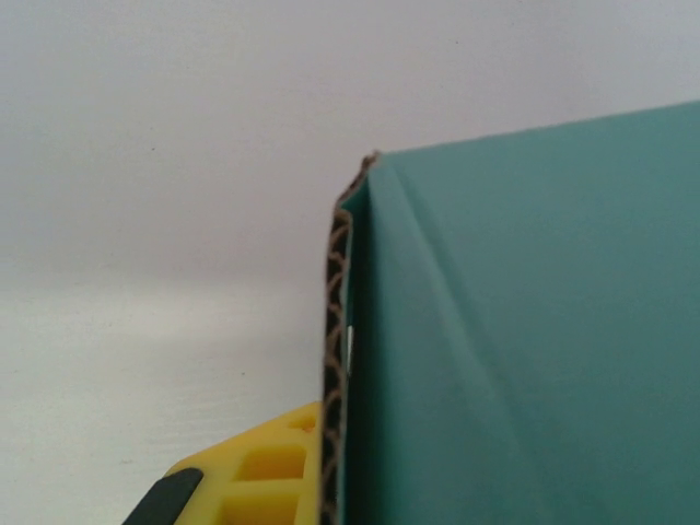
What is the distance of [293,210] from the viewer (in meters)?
0.18

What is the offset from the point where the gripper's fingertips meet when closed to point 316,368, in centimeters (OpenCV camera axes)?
(-1.4, 0.9, 8.5)

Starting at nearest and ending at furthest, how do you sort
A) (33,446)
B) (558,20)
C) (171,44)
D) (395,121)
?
(33,446), (171,44), (395,121), (558,20)

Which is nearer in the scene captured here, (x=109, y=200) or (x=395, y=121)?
(x=109, y=200)

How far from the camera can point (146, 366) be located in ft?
0.53

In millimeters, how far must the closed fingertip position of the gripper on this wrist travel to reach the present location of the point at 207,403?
94

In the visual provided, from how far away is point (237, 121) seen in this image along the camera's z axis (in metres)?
0.18

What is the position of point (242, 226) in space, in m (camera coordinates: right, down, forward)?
(-0.042, -0.014, 0.175)

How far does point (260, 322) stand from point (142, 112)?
95 mm

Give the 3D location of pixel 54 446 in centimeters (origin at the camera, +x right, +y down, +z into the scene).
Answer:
(-10.4, 6.6, 15.1)

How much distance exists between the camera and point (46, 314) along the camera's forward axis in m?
0.15

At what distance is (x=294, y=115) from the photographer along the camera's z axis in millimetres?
184

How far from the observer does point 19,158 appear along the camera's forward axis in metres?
0.16

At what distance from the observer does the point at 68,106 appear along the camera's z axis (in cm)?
16.2

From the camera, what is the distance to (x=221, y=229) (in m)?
0.17

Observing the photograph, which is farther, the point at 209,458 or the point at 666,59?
the point at 666,59

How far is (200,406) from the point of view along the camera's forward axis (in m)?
0.17

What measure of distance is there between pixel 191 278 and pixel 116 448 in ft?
0.22

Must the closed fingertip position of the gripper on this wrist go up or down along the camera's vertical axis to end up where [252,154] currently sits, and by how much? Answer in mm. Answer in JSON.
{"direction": "up", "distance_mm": 79}

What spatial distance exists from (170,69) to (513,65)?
0.16m

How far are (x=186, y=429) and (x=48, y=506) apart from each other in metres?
0.05

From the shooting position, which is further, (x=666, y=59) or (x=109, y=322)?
(x=666, y=59)

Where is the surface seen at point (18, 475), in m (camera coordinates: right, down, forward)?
(-0.114, 0.074, 0.148)

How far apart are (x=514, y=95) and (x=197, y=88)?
0.15 metres

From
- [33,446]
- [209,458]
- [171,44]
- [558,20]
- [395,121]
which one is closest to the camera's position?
[209,458]

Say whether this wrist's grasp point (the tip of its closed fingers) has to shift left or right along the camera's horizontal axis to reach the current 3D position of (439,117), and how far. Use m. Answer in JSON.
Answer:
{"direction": "right", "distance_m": 0.042}
